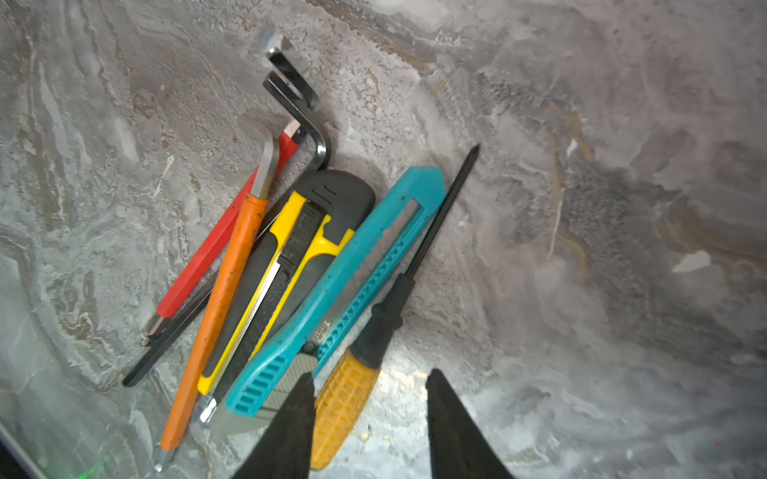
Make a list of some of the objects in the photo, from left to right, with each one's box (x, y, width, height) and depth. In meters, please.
1. orange pen knife: [155, 115, 124, 357], 0.135 m
2. yellow black utility knife: [198, 170, 177, 237], 0.127 m
3. teal utility knife: [211, 167, 234, 267], 0.135 m
4. yellow black screwdriver: [311, 144, 169, 325], 0.123 m

